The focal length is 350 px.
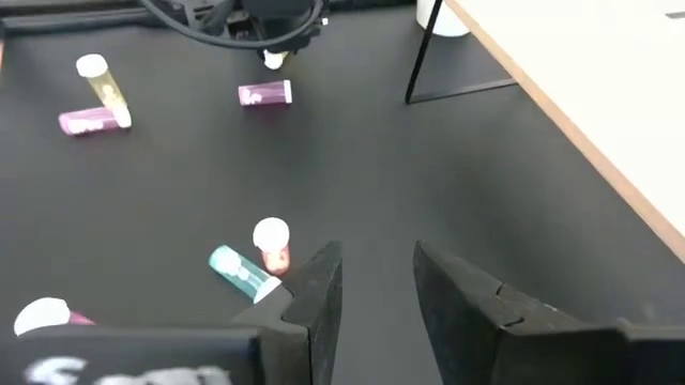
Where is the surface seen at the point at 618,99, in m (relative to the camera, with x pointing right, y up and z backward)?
(0.207, 0.071, -0.259)

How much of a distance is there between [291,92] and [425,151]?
189mm

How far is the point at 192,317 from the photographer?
28.7 centimetres

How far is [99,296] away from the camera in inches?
11.42

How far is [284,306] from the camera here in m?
0.06

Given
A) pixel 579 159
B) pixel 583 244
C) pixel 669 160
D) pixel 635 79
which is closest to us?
pixel 669 160

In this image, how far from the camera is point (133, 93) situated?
1.403 ft

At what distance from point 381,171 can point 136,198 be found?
0.26m

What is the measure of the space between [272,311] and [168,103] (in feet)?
1.43

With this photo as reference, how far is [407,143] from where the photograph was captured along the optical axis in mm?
418

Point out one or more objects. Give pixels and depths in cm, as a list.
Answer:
- upright pink bottle [272, 245]: 26.9 cm

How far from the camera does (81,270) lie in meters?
0.30

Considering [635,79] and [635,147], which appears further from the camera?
[635,79]

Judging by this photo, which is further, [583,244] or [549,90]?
[583,244]

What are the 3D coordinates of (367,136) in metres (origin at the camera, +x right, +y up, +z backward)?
(0.028, 0.070, -0.420)

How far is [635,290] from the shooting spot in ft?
1.09

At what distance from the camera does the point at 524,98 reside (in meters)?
0.48

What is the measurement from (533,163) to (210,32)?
39.1 centimetres
